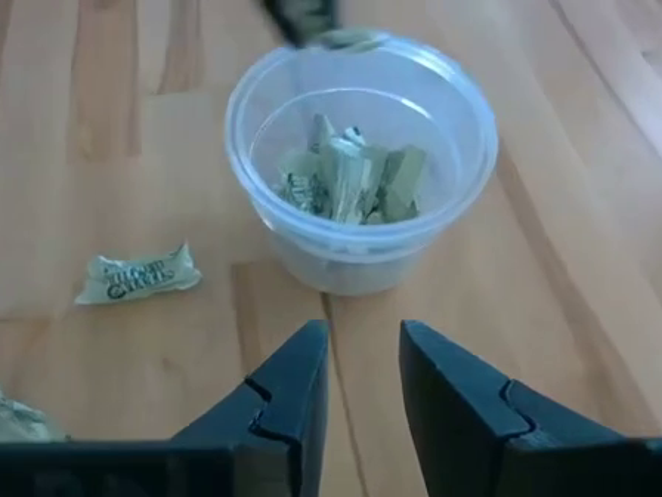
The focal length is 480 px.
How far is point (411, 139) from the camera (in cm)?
23.5
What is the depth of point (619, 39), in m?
0.350
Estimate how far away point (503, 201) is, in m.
0.277
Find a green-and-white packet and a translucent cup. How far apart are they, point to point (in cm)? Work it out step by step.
Green-and-white packet: at (118, 280), depth: about 23.4 cm
Translucent cup: at (398, 90), depth: about 22.5 cm
Offset in the image plane: about 16.1 cm
Depth offset = 23.4 - 22.5 = 0.9 cm
Total distance = sqrt(offset in the image plane^2 + depth offset^2) = sqrt(16.1^2 + 0.9^2) = 16.1 cm
